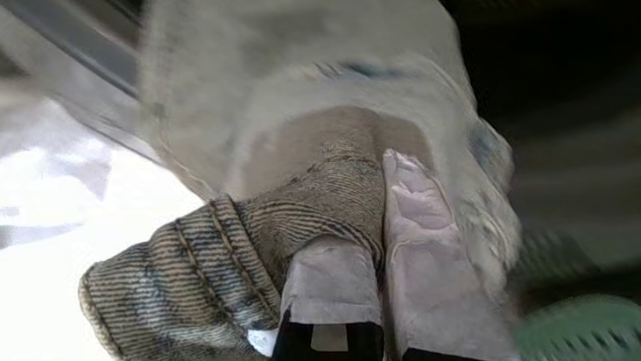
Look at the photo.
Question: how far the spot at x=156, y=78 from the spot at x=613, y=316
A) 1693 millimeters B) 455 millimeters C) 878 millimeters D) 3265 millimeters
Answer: B

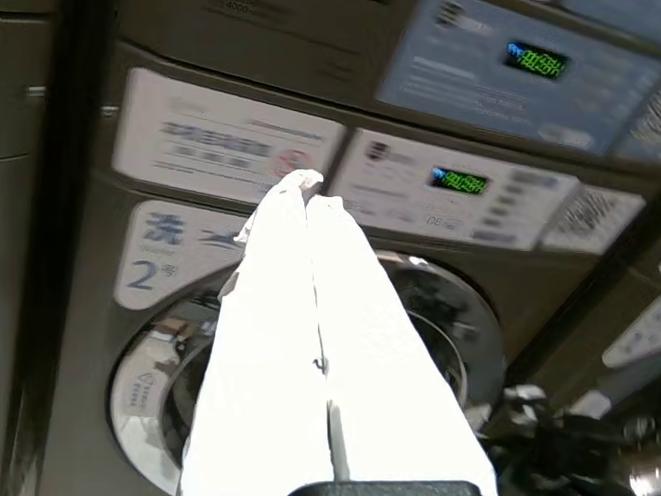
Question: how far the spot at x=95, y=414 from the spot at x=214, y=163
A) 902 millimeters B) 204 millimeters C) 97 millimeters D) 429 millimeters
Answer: D

